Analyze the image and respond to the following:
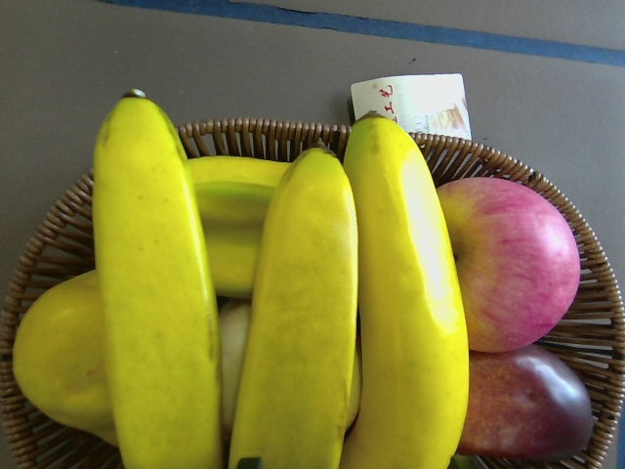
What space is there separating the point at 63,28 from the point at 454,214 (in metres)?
0.230

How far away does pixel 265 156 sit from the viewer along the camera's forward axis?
0.755 ft

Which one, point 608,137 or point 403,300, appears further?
point 608,137

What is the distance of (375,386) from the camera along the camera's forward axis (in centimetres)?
17.0

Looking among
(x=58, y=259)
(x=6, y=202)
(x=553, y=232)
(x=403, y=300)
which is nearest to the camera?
(x=403, y=300)

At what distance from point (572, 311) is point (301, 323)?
0.185m

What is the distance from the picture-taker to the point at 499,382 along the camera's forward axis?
21.4 centimetres

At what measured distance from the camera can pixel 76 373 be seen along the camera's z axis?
0.170m

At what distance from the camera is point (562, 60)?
28.5 centimetres

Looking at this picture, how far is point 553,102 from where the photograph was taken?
285mm

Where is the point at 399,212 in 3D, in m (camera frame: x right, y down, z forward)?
(0.034, -0.008, 0.176)

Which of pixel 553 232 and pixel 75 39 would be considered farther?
pixel 75 39

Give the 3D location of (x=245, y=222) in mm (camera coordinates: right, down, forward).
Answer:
(-27, -4, 182)

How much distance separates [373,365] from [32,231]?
0.649 feet

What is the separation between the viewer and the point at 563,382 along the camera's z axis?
0.220m

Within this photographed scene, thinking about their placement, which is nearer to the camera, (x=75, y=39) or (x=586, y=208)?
(x=75, y=39)

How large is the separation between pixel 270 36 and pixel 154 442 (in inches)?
8.53

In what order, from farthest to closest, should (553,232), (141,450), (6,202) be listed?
1. (6,202)
2. (553,232)
3. (141,450)

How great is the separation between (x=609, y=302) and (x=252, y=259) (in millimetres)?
199

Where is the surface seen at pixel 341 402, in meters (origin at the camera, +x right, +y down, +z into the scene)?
(0.009, 0.057, 0.152)

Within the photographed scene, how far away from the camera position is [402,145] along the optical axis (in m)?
0.190

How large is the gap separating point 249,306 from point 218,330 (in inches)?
0.62

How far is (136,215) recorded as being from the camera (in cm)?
14.9
